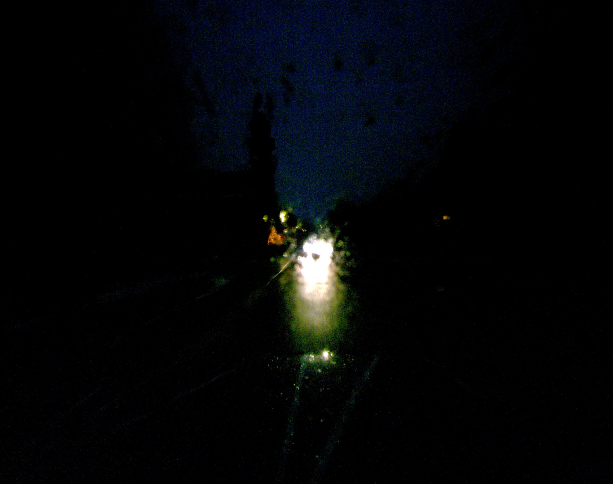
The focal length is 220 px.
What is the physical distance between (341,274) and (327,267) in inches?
101

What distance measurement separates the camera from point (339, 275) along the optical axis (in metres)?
10.4

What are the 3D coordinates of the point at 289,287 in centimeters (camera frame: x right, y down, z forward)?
(-68, 158, 800)

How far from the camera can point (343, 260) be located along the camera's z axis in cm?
1771

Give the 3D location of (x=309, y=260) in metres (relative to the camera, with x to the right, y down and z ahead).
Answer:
(0.17, 1.35, 17.96)

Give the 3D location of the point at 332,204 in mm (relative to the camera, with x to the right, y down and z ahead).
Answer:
(7514, -12342, 65892)

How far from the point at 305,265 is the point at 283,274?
3.80m

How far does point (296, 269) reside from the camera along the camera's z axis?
515 inches

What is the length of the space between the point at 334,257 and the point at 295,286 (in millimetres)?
12633

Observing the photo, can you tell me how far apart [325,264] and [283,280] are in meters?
6.05

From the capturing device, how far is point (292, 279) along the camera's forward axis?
961cm

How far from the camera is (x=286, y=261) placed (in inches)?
683

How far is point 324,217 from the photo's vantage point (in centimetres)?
6667

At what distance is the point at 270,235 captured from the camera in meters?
37.5

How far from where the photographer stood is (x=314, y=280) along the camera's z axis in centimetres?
912

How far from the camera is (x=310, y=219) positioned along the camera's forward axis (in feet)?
114
